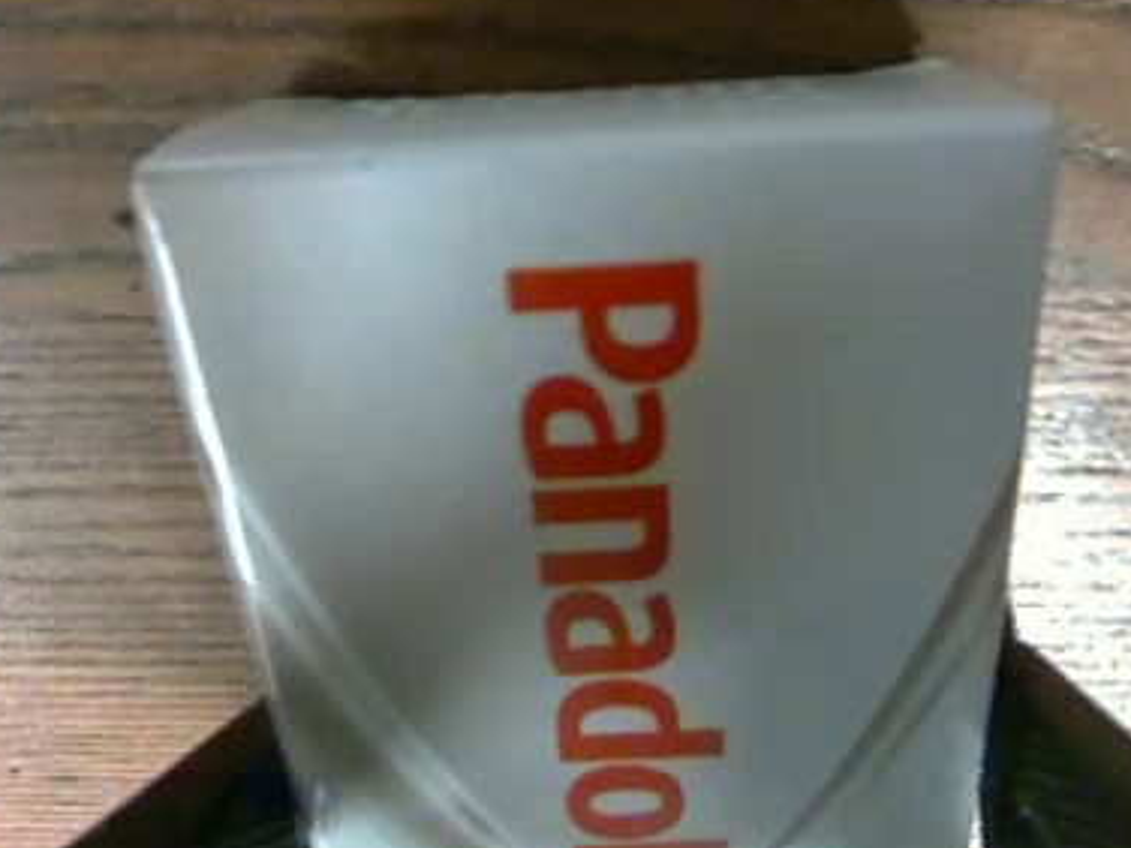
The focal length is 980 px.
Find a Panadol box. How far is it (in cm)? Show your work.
Pixel: (606, 473)
Edges: (222, 518), (1015, 471)
Size in pixels = sqrt((1015 - 222)^2 + (518 - 471)^2) = 794 px
True size ≈ 5.3 cm
Distance = focal length * true size / size in pixels = 980 * 5.3 / 794 = 6.5 cm
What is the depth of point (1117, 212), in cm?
7.9
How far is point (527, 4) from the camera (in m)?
0.073
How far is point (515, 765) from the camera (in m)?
0.072
